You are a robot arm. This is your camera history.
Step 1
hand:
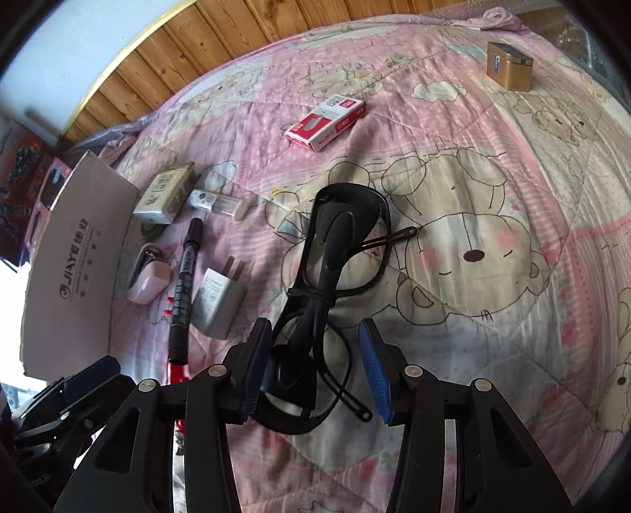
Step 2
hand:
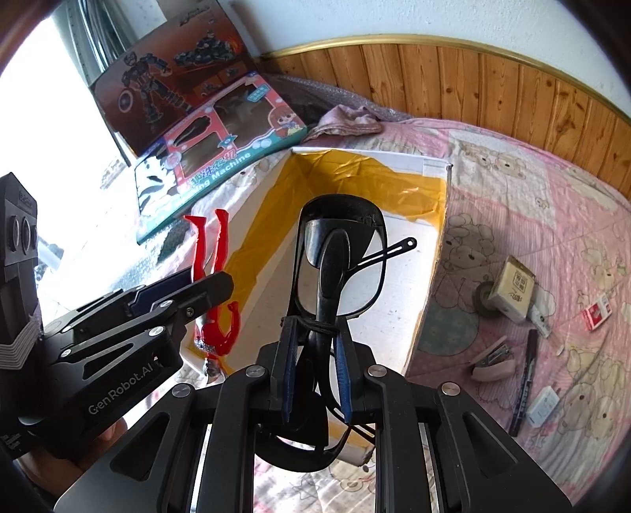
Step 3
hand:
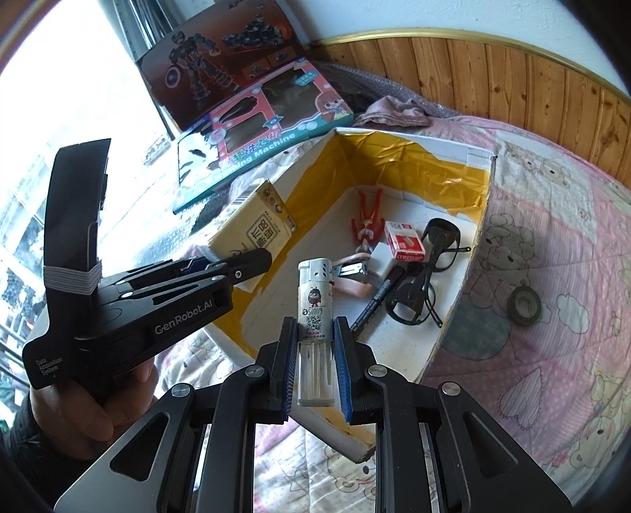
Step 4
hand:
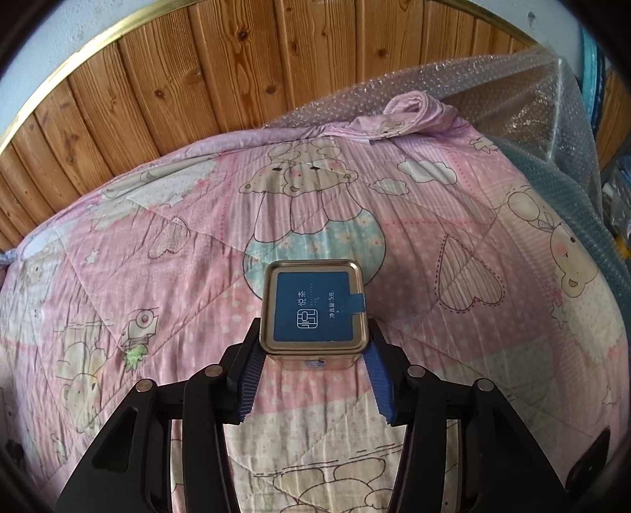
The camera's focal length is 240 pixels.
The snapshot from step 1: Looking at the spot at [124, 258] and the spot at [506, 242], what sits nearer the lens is the spot at [506, 242].
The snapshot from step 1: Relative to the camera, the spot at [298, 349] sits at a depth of 0.117 metres.
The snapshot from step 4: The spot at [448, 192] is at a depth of 0.209 metres.
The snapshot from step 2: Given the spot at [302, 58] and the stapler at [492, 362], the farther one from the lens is the spot at [302, 58].
